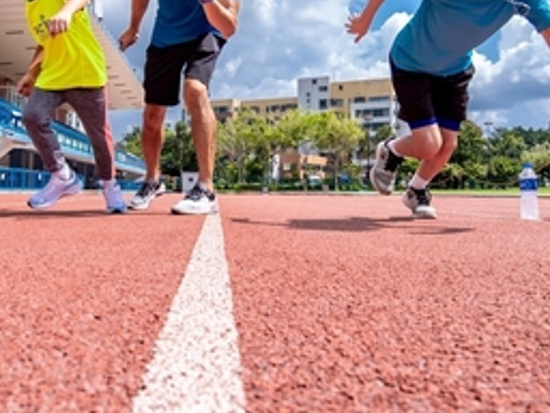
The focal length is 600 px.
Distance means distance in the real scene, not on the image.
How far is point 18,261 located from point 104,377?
110cm

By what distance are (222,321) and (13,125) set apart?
2512 centimetres

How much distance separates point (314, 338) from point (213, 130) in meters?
3.37

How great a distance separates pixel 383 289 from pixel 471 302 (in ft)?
0.66

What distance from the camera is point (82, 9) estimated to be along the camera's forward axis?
150 inches

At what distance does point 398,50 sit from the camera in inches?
177

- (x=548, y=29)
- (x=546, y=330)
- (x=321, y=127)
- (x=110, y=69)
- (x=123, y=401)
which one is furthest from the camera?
(x=321, y=127)

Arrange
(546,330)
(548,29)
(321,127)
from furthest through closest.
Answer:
1. (321,127)
2. (548,29)
3. (546,330)

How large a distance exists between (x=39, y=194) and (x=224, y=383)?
362 cm

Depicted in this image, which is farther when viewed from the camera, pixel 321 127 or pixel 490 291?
pixel 321 127

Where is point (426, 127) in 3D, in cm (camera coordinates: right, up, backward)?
(111, 61, -458)

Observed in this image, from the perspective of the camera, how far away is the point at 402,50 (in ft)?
14.8

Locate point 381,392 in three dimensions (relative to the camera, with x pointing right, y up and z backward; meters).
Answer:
(0.13, -0.22, -0.81)

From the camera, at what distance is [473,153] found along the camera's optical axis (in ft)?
227

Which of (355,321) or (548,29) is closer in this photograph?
(355,321)

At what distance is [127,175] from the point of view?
5621 centimetres

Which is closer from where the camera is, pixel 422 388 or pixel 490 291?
pixel 422 388

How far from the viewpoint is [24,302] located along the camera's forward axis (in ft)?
3.99

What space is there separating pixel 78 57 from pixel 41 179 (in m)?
23.6

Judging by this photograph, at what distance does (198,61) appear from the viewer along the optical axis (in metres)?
4.03

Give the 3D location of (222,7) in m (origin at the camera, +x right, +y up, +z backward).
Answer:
(-0.36, 1.32, -3.79)

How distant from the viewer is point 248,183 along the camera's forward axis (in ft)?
217

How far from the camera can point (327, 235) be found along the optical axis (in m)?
2.85
